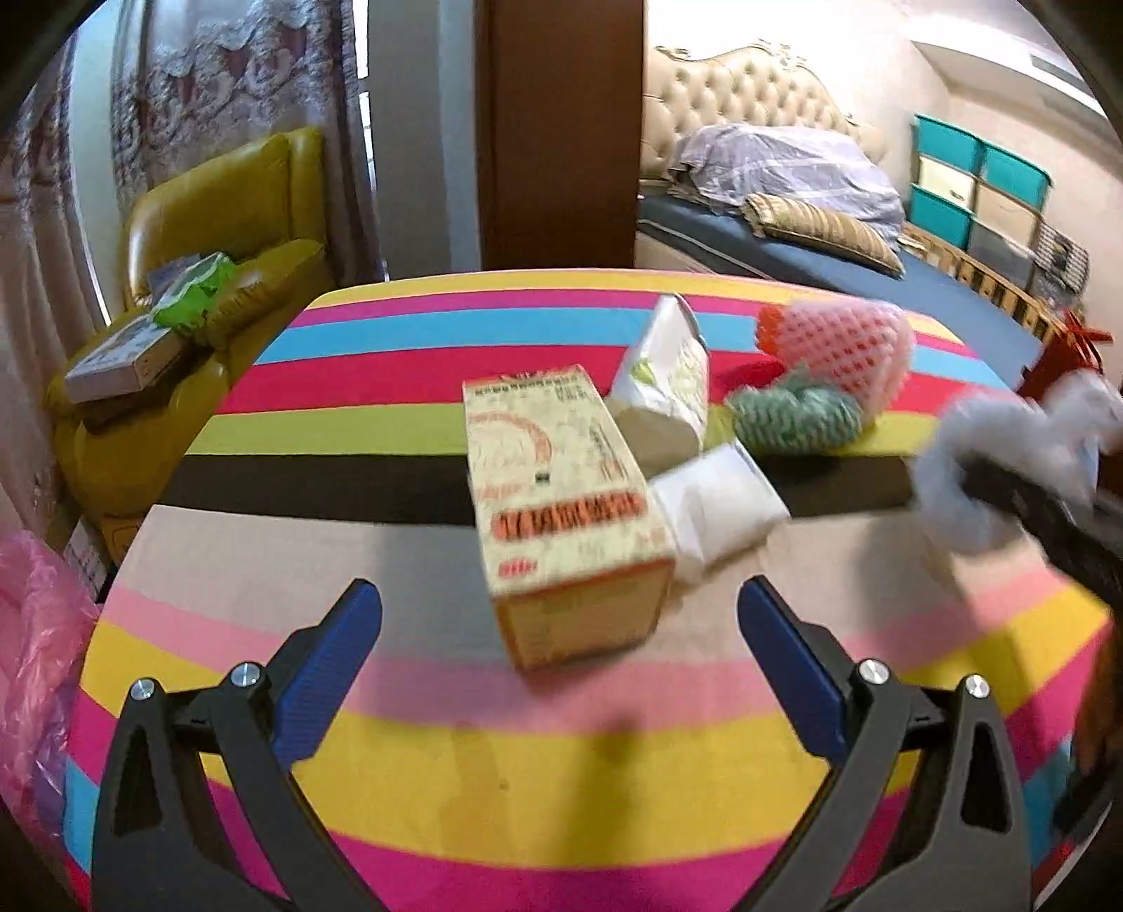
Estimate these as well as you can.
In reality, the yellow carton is 4.8 cm wide.
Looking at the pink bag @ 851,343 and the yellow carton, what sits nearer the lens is the yellow carton.
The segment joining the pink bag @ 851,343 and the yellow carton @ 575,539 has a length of 18.6 cm.
